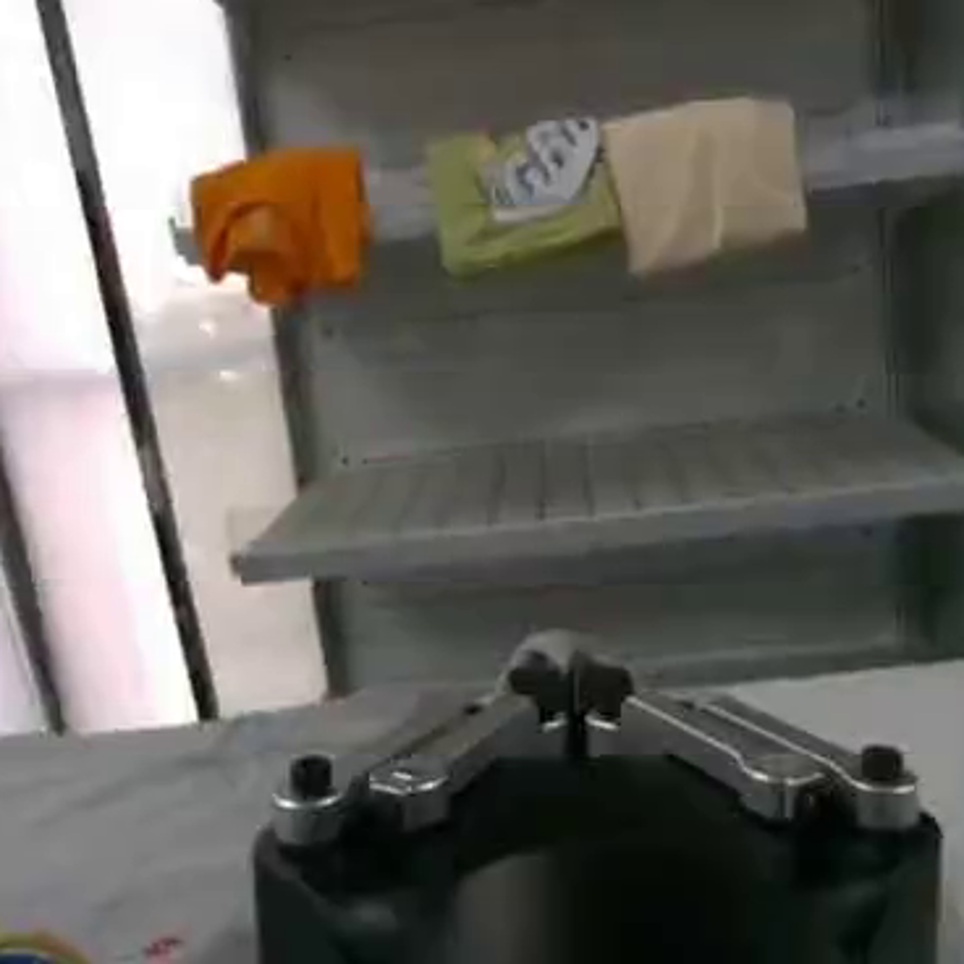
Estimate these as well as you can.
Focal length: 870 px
- object width the cloth located at column 703, row 158: 188 mm.
- the cloth located at column 703, row 158 depth estimate: 893 mm.
